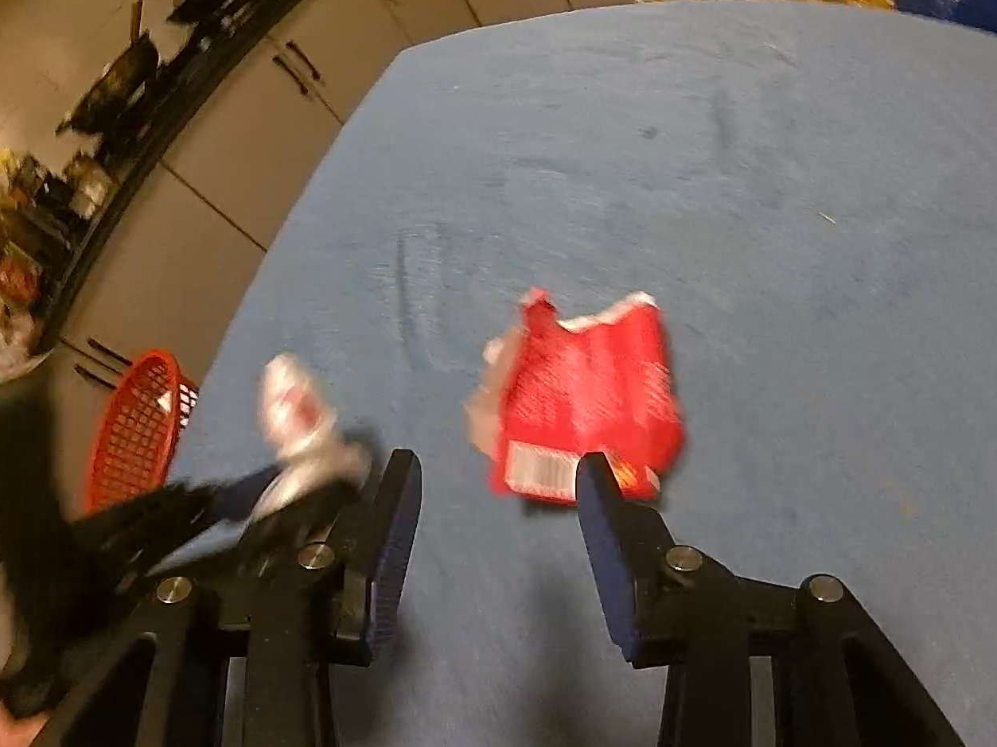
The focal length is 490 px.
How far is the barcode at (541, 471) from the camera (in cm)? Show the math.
True size ~ 1.8 cm
Endpoints: (538, 495), (546, 448)
Size in pixels = sqrt((546 - 538)**2 + (495 - 448)**2) = 48 px
Distance = focal length * true size / size in pixels = 490 * 1.8 / 48 = 18.4 cm
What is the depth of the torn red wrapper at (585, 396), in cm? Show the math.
True size ~ 6.9 cm
Endpoints: (499, 395), (673, 399)
Size in pixels = sqrt((673 - 499)**2 + (399 - 395)**2) = 174 px
Distance = focal length * true size / size in pixels = 490 * 6.9 / 174 = 19.4 cm
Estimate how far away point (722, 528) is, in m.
0.161
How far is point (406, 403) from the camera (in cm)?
24.9
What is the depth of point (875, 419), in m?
0.150
